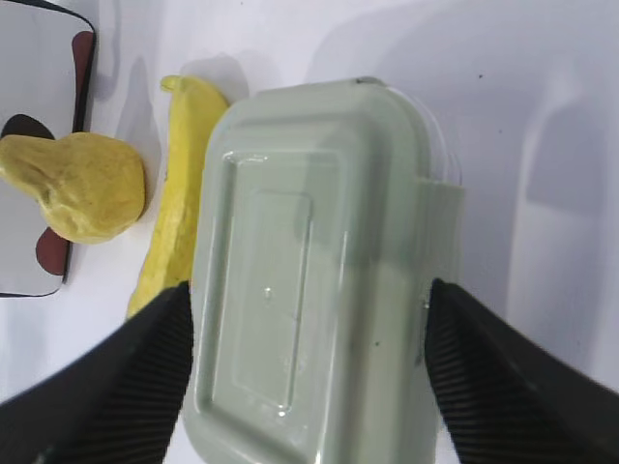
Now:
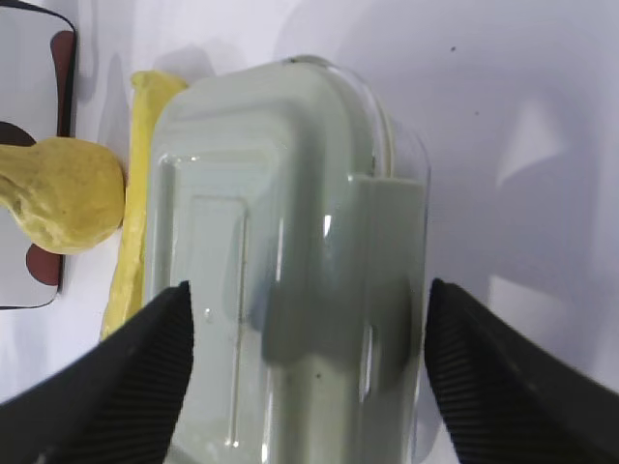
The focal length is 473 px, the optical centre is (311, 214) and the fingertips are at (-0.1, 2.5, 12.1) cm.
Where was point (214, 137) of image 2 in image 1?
[281, 140]
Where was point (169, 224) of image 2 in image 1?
[228, 214]
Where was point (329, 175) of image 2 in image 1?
[394, 178]
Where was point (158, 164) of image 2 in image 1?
[221, 161]
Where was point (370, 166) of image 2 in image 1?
[430, 172]
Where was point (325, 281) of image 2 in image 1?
[387, 265]
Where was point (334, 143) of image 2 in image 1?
[400, 151]
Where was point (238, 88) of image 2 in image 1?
[307, 100]
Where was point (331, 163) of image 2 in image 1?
[397, 168]
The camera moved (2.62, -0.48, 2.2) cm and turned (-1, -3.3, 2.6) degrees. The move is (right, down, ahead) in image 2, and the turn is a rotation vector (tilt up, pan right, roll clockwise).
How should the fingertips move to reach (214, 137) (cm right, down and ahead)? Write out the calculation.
In image 1: (281, 140)
Lens distortion: small
Without the rotation = (281, 140) rotated by (1, 3.3, -2.6) degrees = (305, 133)
Disparity in x = 305 - 214 = 91 px
Pixels from centre = 305 - 311 = -6 px
Depth = (focal length * move right - pixels from centre * move ahead) / disparity = (473 * 2.62 - (-6) * 2.2) / 91 = (1239.26 - (-13.2)) / 91 = 1252.46 / 91 = 13.8 cm
Right of the camera = (x - centre x) * depth / focal length = (214 - 311) * 13.8 / 473 = -2.8 cm
Down from the camera = (y - centre y) * depth / focal length = (137 - 214) * 13.8 / 473 = -2.2 cm
From the fingertips = (right, down, depth) - fingertips = (-2.8, -2.2, 13.8) - (-0.1, 2.5, 12.1) = (-2.7, -4.7, 1.7) cm
Between the fingers? no
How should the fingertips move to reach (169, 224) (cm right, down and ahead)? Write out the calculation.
In image 1: (228, 214)
Lens distortion: small
Without the rotation = (228, 214) rotated by (1, 3.3, -2.6) degrees = (256, 209)
Disparity in x = 256 - 169 = 87 px
Pixels from centre = 256 - 311 = -55 px
Depth = (focal length * move right - pixels from centre * move ahead) / disparity = (473 * 2.62 - (-55) * 2.2) / 87 = (1239.26 - (-121)) / 87 = 1360.26 / 87 = 15.6 cm
Right of the camera = (x - centre x) * depth / focal length = (169 - 311) * 15.6 / 473 = -4.7 cm
Down from the camera = (y - centre y) * depth / focal length = (224 - 214) * 15.6 / 473 = 0.3 cm
From the fingertips = (right, down, depth) - fingertips = (-4.7, 0.3, 15.6) - (-0.1, 2.5, 12.1) = (-4.6, -2.2, 3.5) cm
Between the fingers? no
